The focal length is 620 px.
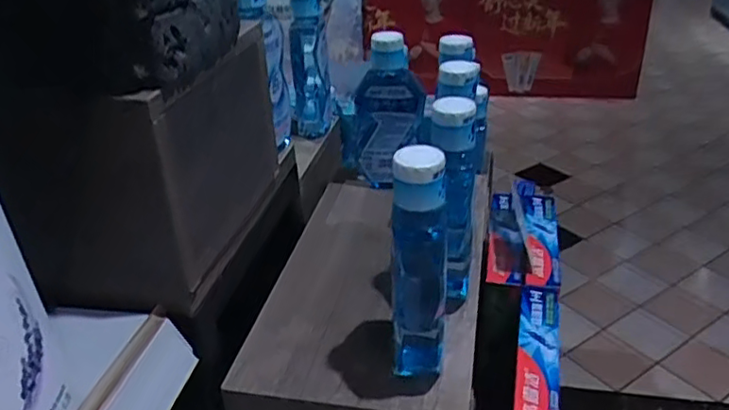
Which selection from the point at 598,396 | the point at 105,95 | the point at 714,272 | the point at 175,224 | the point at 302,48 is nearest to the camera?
the point at 105,95

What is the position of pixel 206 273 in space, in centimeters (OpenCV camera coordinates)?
(-12.2, 5.3, 47.5)

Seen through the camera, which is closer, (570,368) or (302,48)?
(302,48)

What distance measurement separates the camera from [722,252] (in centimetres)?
217.2

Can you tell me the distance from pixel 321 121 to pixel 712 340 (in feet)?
5.184

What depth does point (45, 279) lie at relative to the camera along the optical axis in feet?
1.563

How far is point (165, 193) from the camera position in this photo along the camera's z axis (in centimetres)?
42.6

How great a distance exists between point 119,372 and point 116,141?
0.150 metres

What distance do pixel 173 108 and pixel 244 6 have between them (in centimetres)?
20.9

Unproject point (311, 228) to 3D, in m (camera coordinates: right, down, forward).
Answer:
(-0.061, 0.026, 0.707)

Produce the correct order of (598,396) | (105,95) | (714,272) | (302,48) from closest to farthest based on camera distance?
(105,95)
(302,48)
(598,396)
(714,272)

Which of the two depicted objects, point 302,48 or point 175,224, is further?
point 302,48

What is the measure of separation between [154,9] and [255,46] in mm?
165

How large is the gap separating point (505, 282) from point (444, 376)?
0.926 ft

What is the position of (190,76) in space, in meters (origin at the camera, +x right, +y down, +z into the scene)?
(-0.121, -0.089, 0.430)

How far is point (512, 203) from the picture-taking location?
0.899 meters

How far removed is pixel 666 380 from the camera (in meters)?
1.725

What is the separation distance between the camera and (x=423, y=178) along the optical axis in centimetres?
42.1

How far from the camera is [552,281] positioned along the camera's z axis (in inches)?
29.45

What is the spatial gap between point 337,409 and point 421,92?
37.9cm

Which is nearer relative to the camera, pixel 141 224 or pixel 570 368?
pixel 141 224

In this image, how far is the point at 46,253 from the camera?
46.5 cm

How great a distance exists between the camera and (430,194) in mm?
434
